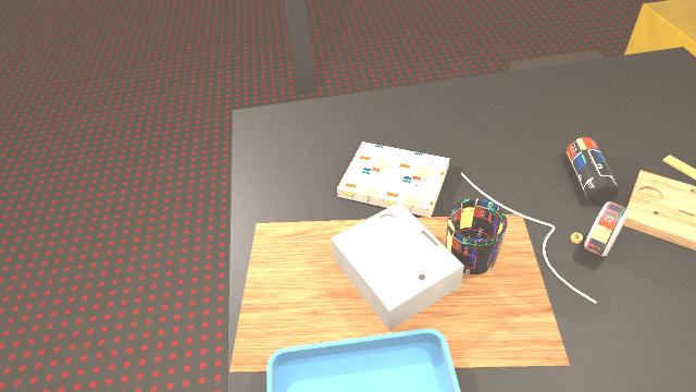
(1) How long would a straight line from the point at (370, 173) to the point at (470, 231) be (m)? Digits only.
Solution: 0.221
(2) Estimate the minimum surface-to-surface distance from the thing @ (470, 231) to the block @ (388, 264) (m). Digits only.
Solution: 0.012
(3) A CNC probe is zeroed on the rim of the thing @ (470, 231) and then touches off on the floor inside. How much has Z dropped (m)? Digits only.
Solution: 0.083
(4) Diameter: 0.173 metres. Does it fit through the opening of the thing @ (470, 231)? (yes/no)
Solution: no
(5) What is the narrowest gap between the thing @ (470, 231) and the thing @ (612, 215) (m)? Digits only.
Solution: 0.130
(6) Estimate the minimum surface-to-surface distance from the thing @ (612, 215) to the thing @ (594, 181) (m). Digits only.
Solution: 0.046
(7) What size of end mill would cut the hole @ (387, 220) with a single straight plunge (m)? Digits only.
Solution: 0.027
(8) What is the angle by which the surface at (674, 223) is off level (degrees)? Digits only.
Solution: 0
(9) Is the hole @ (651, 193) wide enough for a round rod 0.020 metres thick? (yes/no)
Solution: yes
